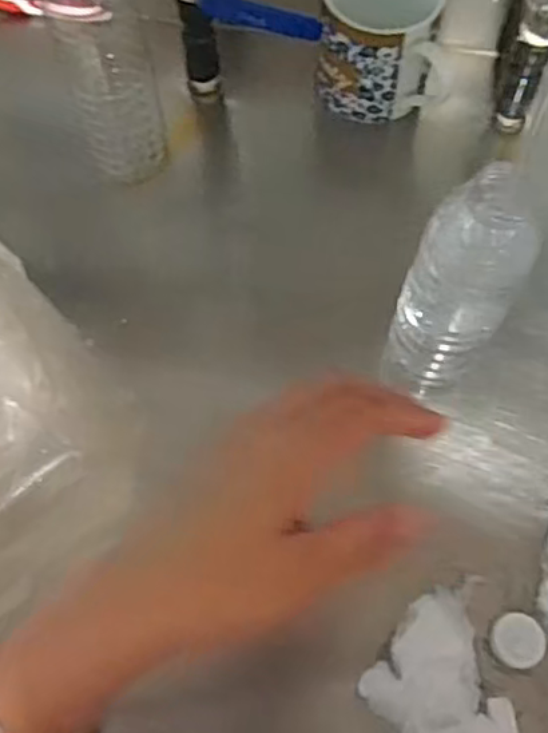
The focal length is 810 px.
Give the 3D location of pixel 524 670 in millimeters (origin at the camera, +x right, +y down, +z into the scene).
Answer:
(148, 179, 489)

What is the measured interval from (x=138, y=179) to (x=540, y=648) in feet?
1.449

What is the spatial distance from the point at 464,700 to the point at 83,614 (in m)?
0.256

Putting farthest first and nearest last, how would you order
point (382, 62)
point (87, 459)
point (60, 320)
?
point (382, 62)
point (87, 459)
point (60, 320)

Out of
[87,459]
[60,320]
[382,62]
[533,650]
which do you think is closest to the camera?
[60,320]

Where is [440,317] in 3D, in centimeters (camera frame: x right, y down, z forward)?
(10.0, -3.0, 48.8)

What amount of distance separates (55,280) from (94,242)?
4.3 centimetres

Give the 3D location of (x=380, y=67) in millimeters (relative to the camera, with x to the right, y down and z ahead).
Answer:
(78, -219, 589)

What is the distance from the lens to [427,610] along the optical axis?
0.488 metres

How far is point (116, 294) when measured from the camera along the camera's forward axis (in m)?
0.652

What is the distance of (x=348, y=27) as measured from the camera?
58.0cm

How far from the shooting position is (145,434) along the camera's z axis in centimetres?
42.5

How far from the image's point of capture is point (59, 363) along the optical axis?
40.8 centimetres

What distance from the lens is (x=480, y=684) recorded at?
0.483 m

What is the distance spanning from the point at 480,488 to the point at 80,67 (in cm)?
38.8

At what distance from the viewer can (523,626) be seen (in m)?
0.499

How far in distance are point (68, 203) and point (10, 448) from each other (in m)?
0.233

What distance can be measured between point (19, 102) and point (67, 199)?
0.271 m

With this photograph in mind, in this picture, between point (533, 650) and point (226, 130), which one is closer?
point (533, 650)

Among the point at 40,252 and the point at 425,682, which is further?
the point at 40,252

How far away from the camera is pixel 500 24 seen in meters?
0.644

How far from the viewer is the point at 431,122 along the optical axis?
0.682 meters
